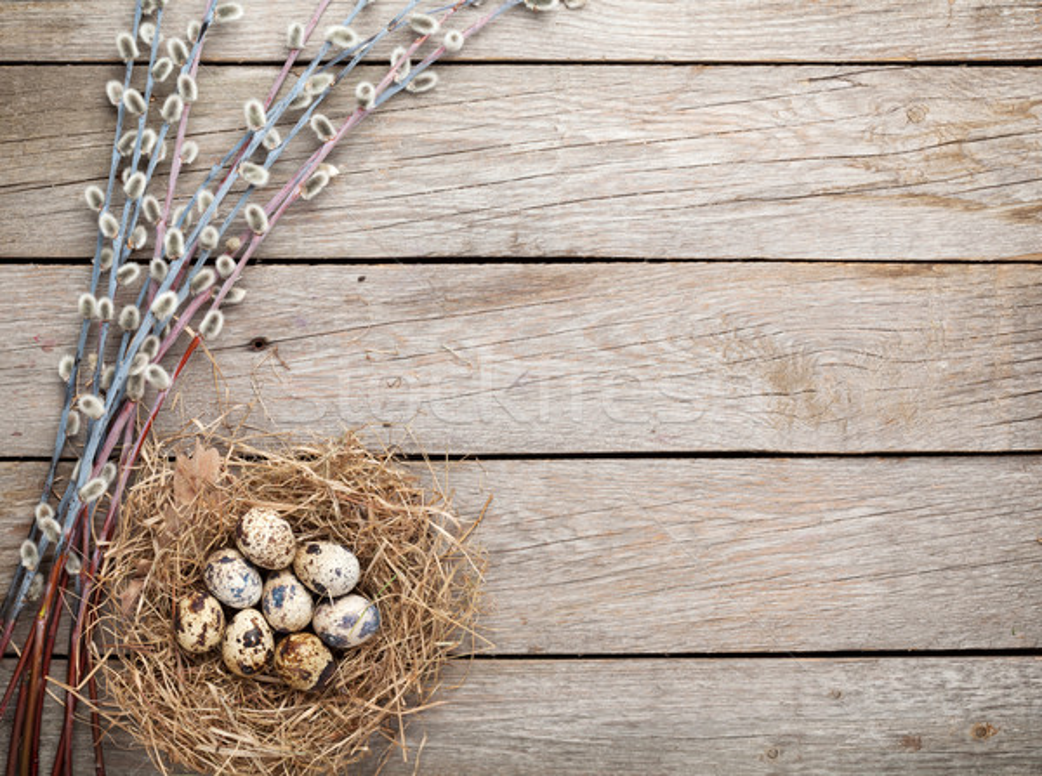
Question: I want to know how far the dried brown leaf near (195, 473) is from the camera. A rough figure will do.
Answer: 24 inches

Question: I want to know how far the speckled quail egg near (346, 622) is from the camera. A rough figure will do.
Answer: 24 inches

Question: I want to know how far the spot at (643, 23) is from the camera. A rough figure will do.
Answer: 26 inches

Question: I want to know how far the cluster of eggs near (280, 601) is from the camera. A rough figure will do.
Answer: 24 inches

